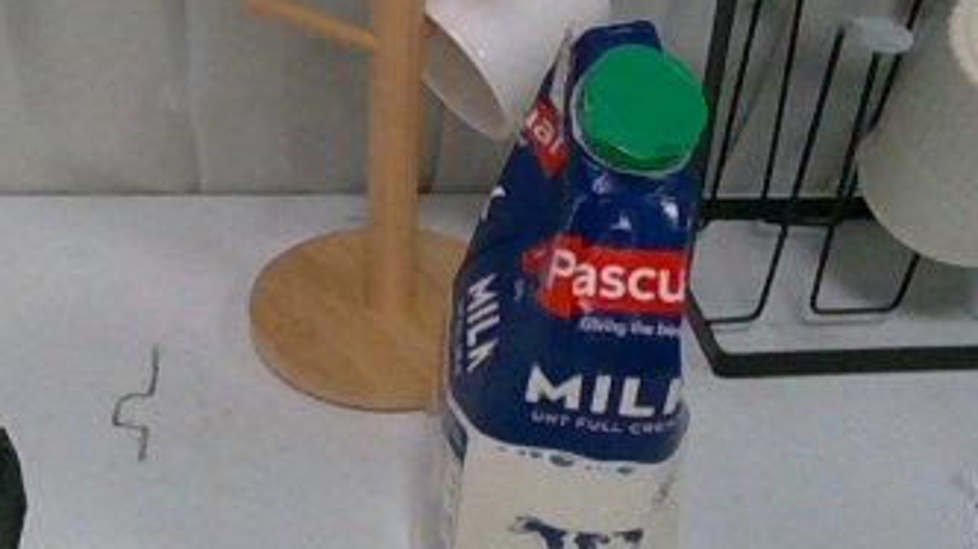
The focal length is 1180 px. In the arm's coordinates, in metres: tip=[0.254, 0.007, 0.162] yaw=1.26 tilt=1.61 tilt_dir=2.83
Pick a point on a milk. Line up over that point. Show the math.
Milk: pixel (565, 371)
Going straight down, the gripper lands: below the image
Gap right in the image ≈ 0.041 m
Gap up in the image ≈ 0.151 m
Image right, in the arm's axes = (cos(yaw), sin(yaw)) = (cos(1.26), sin(1.26)) = (0.306, 0.952)
Image up, in the arm's axes = (-sin(yaw), cos(yaw)) = (-0.952, 0.306)
Move = gap right × image right + gap up × image up = 0.041 × (0.306, 0.952) + 0.151 × (-0.952, 0.306) = (-0.131, 0.085) m
Target = tip + move = (0.254, 0.007) + (-0.131, 0.085) = (0.123, 0.092) m
Length of the move = √((-0.131)² + 0.085²) = 0.156 m
Lined up to begin with (within 0.02 m)? 0.156 ≥ 0.02, so no
